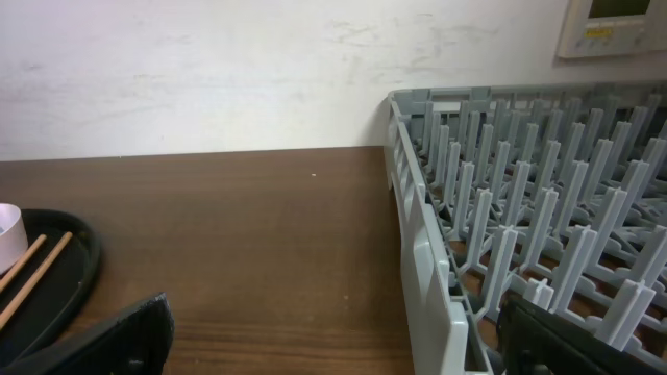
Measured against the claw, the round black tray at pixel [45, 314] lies left.
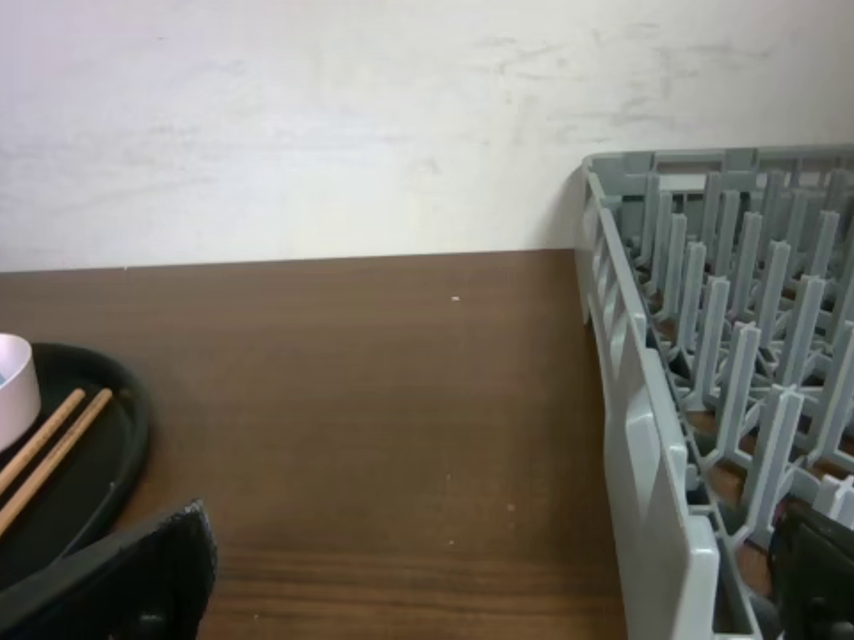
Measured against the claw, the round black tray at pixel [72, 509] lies left.
